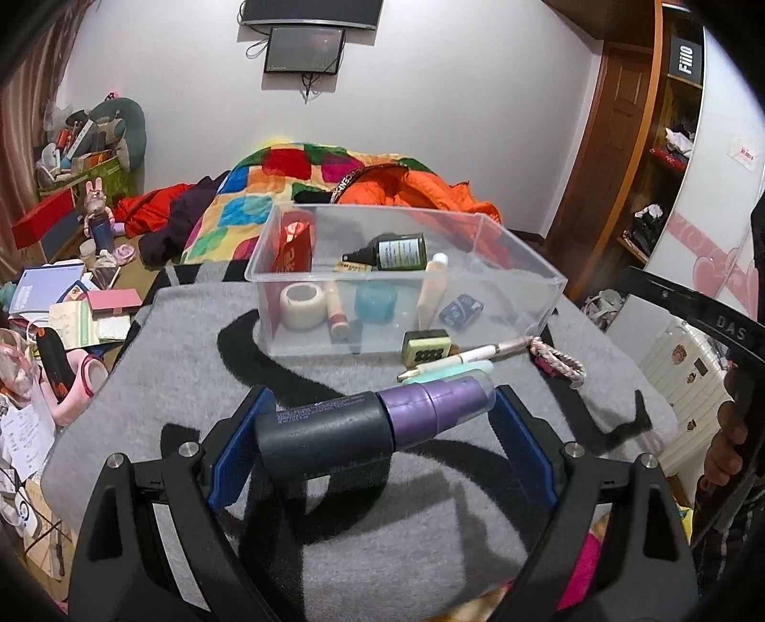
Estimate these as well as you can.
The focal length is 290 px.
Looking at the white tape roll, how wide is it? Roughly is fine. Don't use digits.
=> three centimetres
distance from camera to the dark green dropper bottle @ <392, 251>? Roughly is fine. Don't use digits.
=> thirty-one centimetres
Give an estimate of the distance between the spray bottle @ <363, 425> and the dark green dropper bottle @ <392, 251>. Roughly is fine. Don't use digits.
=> twenty-four centimetres
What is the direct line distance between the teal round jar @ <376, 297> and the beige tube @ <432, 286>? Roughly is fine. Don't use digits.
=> four centimetres
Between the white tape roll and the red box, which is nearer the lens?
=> the white tape roll
